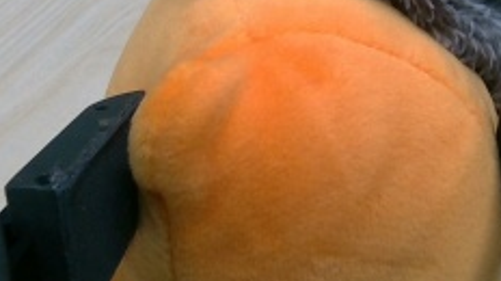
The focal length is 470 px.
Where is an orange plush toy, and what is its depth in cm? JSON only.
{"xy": [320, 241], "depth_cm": 7.1}
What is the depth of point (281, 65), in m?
0.073
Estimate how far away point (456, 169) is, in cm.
7.8
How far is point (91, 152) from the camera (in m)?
0.069
